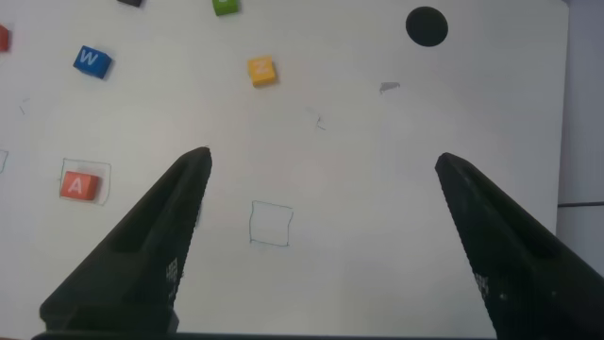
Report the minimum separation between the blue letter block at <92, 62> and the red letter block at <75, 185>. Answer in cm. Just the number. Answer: 11.9
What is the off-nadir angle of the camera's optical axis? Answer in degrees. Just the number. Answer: 9
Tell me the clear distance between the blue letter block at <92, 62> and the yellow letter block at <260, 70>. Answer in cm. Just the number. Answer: 17.1
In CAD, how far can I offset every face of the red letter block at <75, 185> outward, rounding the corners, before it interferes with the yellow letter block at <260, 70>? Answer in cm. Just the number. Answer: 21.4
